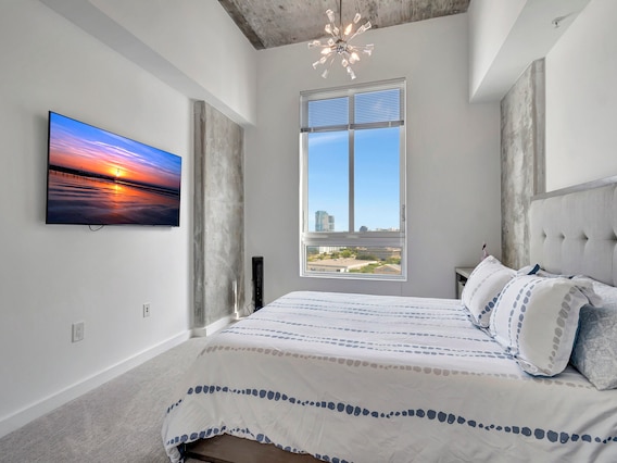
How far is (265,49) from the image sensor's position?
13.6 ft

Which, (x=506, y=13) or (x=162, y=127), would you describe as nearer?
(x=506, y=13)

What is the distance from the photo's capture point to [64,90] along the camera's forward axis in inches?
82.0

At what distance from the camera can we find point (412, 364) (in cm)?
126

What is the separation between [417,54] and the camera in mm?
3627

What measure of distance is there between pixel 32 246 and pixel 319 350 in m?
1.85

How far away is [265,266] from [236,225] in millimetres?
656

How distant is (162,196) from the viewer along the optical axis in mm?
2875

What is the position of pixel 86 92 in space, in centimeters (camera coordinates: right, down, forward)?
(-158, -98, 223)

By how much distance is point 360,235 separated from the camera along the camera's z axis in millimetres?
3898

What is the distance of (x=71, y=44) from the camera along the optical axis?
6.96 ft

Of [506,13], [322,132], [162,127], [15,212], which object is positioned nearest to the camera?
[15,212]

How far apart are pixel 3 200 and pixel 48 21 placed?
118 cm

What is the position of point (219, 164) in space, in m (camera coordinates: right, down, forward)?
(-1.03, -0.78, 3.65)

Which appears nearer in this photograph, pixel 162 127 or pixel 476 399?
pixel 476 399

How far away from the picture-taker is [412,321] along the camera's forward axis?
6.07 feet

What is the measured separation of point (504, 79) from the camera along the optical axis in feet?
9.46

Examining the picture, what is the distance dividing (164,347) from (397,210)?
2.89 m

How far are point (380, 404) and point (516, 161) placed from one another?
9.01 ft

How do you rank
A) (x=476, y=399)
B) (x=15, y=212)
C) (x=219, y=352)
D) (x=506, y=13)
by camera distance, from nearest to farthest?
(x=476, y=399)
(x=219, y=352)
(x=15, y=212)
(x=506, y=13)

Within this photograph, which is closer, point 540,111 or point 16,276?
point 16,276

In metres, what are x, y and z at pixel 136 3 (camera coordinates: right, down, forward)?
(-1.24, -1.65, 2.27)

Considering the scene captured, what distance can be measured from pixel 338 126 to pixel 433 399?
3422mm
